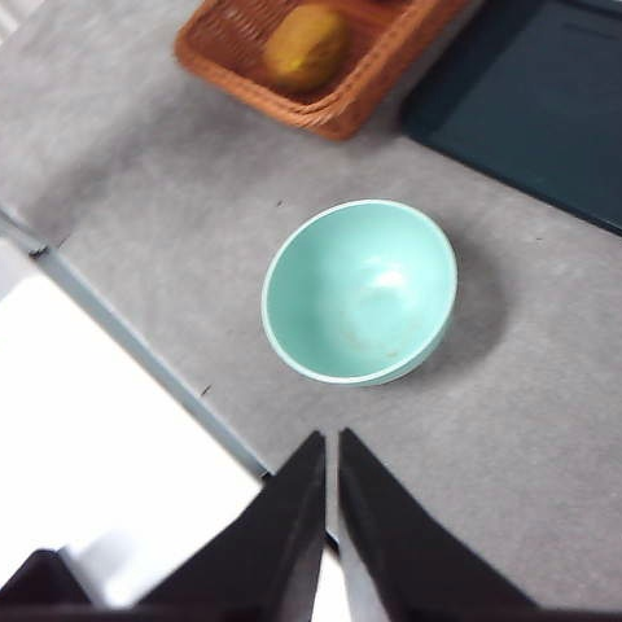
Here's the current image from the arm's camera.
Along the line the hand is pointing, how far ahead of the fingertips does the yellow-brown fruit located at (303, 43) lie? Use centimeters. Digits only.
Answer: 38.9
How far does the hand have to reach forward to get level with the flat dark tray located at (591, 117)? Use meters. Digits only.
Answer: 0.312
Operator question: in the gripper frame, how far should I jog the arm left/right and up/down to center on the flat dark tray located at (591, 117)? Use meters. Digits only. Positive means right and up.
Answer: 0.177, 0.050
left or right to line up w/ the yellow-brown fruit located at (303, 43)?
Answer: left
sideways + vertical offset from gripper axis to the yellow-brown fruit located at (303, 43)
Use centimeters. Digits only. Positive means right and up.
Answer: -1.9, 10.0
